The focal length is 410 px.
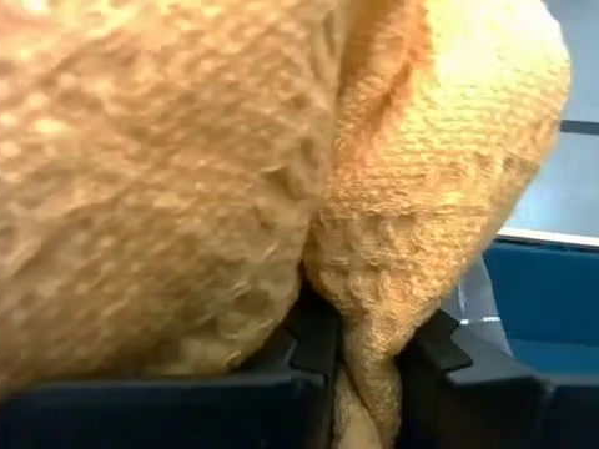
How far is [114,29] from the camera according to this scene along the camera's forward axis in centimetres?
4.9

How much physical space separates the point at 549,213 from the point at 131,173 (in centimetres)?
158.8

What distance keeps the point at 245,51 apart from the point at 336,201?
29mm

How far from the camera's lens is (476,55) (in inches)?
2.75

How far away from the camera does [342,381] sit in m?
0.077

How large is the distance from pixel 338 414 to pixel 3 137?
68mm

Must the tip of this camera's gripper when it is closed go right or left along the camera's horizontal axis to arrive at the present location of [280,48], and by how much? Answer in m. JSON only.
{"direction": "left", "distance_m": 0.019}

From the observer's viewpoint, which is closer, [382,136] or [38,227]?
[38,227]

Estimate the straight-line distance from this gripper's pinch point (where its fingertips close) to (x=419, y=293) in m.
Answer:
0.040

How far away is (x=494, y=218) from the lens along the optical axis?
7.0cm

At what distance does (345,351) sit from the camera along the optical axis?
0.250 ft

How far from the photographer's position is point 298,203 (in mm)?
65

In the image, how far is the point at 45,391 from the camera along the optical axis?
0.114 feet

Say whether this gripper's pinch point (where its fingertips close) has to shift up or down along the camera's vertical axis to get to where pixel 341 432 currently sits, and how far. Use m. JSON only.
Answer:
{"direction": "down", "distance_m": 0.020}

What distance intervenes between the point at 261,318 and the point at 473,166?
44mm

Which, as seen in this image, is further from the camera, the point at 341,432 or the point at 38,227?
the point at 341,432

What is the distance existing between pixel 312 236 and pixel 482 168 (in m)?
0.032

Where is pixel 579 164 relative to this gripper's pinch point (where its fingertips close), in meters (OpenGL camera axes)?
(1.054, 0.250, -1.370)

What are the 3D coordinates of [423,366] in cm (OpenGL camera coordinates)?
(2.1, -2.4, -6.7)

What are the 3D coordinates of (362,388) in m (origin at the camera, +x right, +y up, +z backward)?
(0.012, -0.031, -0.075)

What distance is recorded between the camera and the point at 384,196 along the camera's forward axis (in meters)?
0.068

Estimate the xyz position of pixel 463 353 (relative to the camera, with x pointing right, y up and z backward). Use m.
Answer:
(0.026, -0.020, -0.061)

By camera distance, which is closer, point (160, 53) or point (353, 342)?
point (160, 53)

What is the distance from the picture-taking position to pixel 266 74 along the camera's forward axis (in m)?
0.054

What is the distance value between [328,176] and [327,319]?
0.086 ft
